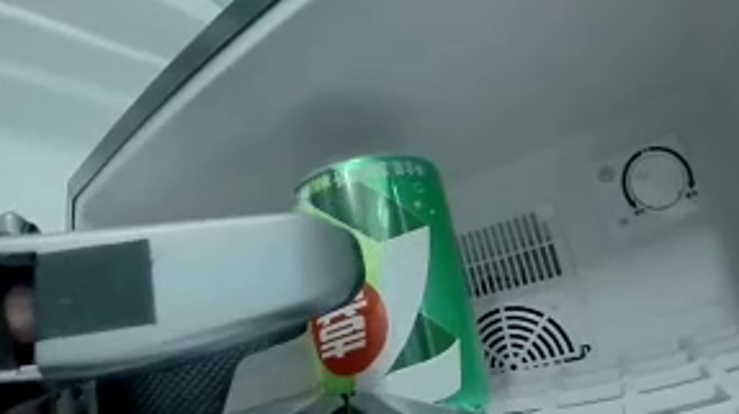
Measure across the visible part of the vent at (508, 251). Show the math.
True size: about 4.8 cm
Opposite edges: (500, 222), (519, 286)
Size in the image = sqrt((519 - 500)^2 + (286 - 222)^2) = 67 px
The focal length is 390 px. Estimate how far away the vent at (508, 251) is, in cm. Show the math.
Depth = focal length * true size / size in the image = 390 * 4.8 / 67 = 27.9 cm
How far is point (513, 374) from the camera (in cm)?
23.8
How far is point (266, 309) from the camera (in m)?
0.085
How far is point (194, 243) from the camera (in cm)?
8.4
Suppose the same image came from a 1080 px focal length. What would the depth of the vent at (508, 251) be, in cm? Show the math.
Depth = focal length * true size / size in the image = 1080 * 4.8 / 67 = 77.4 cm
